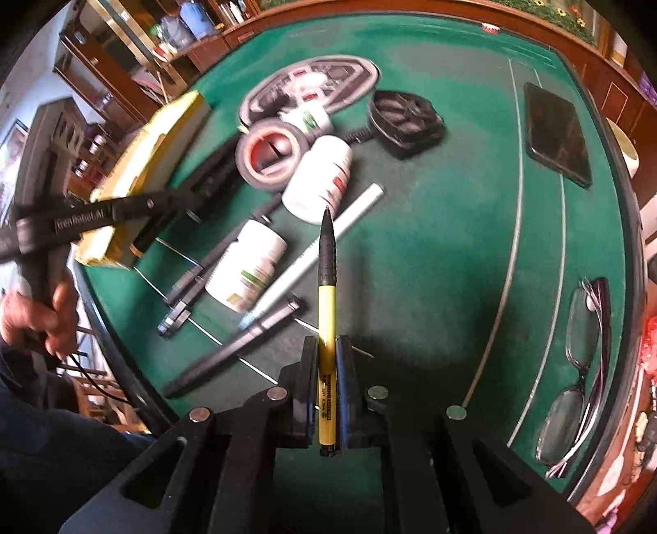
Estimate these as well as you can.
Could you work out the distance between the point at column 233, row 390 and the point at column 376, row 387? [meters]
0.124 meters
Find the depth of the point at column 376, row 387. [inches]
3.2 inches
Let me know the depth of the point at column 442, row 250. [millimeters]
151 millimeters
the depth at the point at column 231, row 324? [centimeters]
17.6 centimeters
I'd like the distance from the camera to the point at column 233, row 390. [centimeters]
16.0 centimeters
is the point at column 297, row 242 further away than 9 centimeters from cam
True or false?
true
